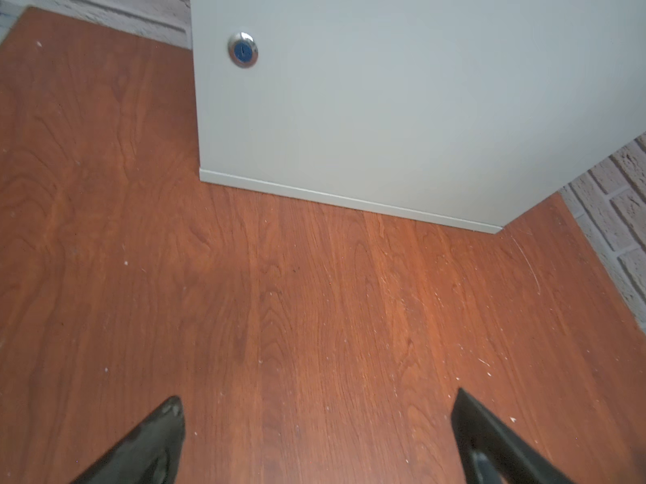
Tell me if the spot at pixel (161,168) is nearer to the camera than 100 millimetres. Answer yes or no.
No.

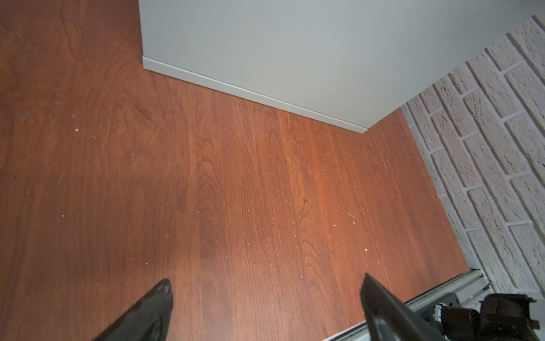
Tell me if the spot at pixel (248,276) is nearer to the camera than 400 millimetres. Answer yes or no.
Yes.

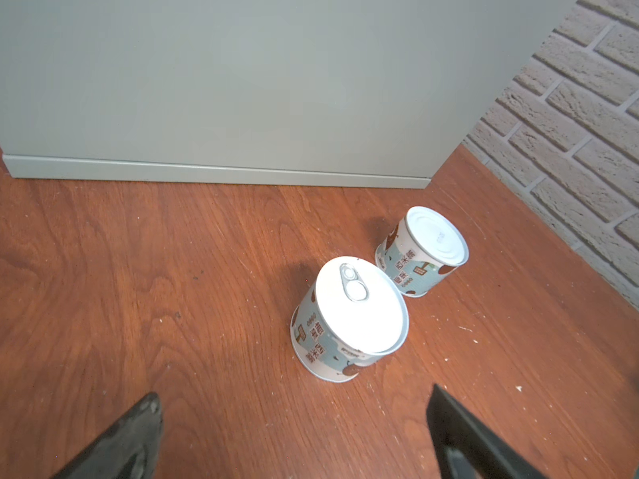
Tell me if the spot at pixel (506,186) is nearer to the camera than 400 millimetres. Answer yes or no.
No.

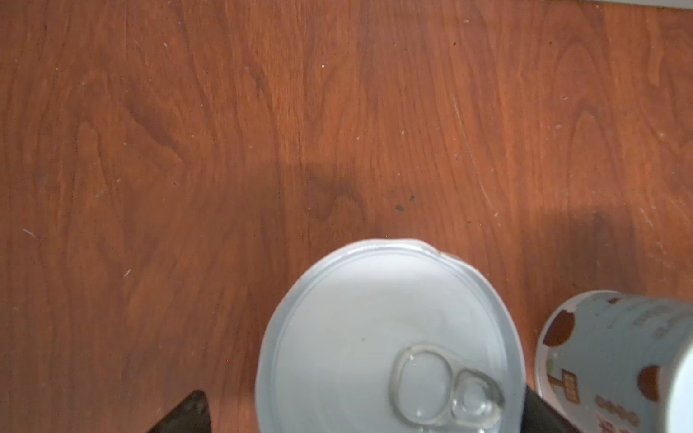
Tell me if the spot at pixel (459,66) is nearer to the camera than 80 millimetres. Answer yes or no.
No.

